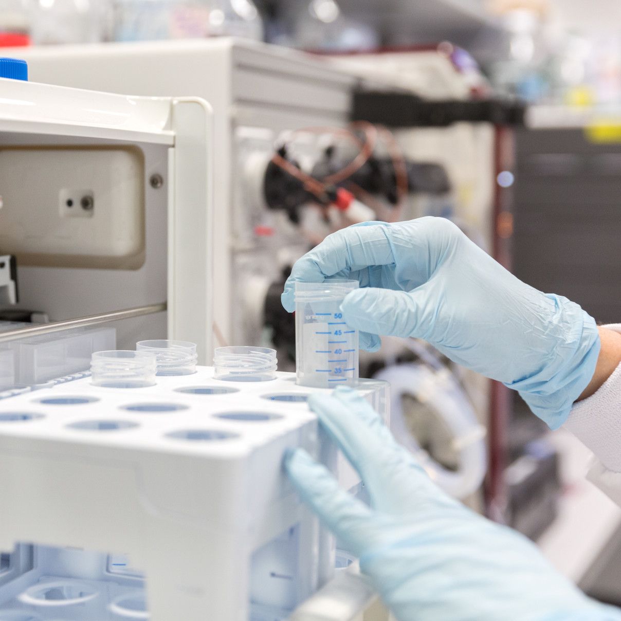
How far away does the white plastic tubing at (453, 418) sit from the point where this was shot in centimetres? Just the number.
=> 107.2
Which would the camera see as farther away: the blue nitrile glove at (459, 307) or the spot at pixel (604, 458)?
=> spot at pixel (604, 458)
the graduated sample tube at (324, 336) or the spot at pixel (372, 97) nearer to camera
=> graduated sample tube at (324, 336)
depth of the spot at pixel (310, 30)
(Unit: centimetres) Just the number.
=> 124.6
How far does the graduated sample tube at (324, 336) sit from the white plastic tubing at (453, 418) in centimetres? Just the number.
=> 48.1
Please tell me the depth of the spot at pixel (52, 485) as seen from the camera. (Unit: centimetres) Just the number.
=> 52.8
